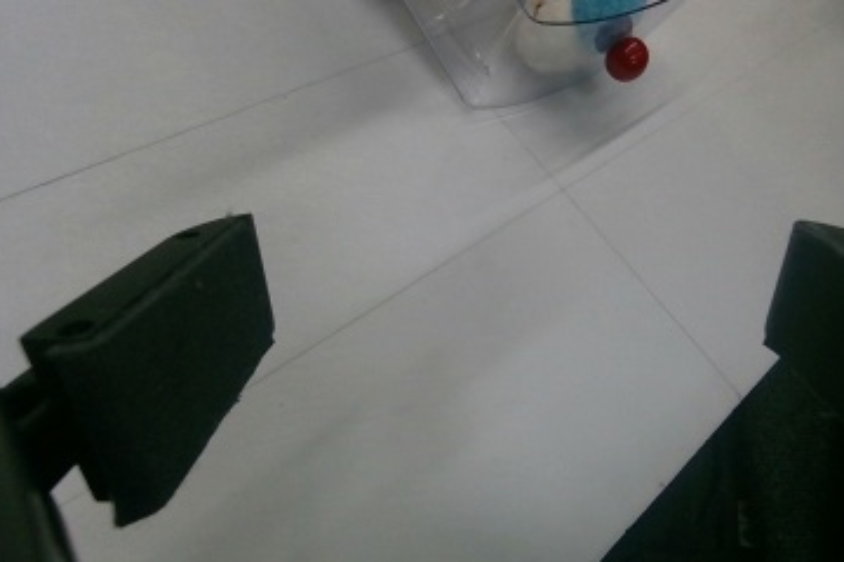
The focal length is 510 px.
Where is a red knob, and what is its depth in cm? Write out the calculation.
Pixel: (628, 57)
Edges: (614, 46), (640, 73)
Size in pixels = √((640 − 614)² + (73 − 46)²) = 37 px
Real size ≈ 1.5 cm
Distance = focal length × real size / size in pixels = 510 × 1.5 / 37 = 20.7 cm
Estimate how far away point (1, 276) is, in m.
0.147
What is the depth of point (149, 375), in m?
0.062
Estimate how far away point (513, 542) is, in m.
0.153
